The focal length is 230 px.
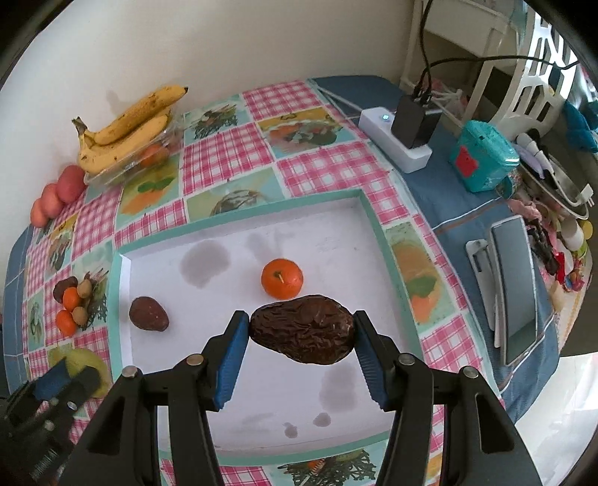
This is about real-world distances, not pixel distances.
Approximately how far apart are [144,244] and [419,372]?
10.85 inches

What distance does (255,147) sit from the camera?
0.937 feet

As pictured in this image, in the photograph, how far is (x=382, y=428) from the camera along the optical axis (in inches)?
6.25

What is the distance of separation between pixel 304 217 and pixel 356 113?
0.23 metres

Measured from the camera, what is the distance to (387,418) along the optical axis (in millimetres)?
163

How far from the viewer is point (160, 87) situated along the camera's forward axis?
0.29m

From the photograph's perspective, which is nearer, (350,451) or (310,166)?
(350,451)

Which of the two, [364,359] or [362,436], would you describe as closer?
[364,359]

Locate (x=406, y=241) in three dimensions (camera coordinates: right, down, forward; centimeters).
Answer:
(11.8, -1.7, 23.2)

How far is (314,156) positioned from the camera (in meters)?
0.27

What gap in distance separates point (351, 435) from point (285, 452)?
0.207 ft

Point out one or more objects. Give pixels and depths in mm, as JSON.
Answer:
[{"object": "orange", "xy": [281, 279], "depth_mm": 190}, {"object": "tray", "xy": [374, 221], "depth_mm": 214}, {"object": "dark wrinkled avocado", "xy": [302, 338], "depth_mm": 101}, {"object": "power strip", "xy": [396, 142], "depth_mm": 256}]

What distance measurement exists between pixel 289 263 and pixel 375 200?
0.433 ft

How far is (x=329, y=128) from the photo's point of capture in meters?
0.30

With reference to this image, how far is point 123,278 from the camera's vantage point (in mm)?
219

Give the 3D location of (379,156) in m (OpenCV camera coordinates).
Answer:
(0.107, -0.133, 0.268)

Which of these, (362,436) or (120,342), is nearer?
(362,436)

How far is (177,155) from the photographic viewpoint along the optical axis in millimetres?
305
